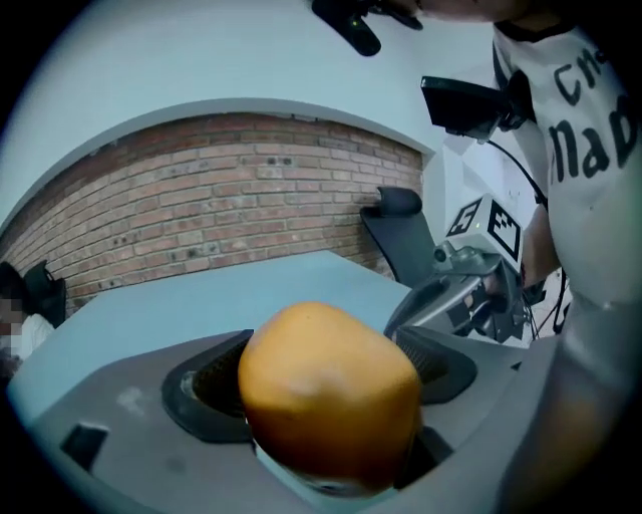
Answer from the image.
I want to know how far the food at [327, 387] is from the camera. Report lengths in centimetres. About 5.4 centimetres.
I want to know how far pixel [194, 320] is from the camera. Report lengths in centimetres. About 25.3 centimetres.
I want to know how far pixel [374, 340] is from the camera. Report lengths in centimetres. About 7.3 centimetres.
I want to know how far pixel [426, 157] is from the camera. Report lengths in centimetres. About 93.4 centimetres.
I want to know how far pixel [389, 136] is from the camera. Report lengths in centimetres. About 72.2 centimetres.
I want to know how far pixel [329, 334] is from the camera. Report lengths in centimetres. About 7.2 centimetres.
